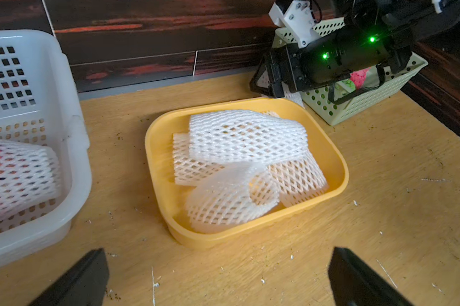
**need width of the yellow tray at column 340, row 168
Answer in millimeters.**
Roughly 164 millimeters.

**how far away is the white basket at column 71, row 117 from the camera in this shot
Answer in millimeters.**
That's 228 millimeters.

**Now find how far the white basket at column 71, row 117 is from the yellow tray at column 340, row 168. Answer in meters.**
It's about 0.32 meters.

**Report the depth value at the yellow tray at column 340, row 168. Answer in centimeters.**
Somewhere near 31 centimeters.

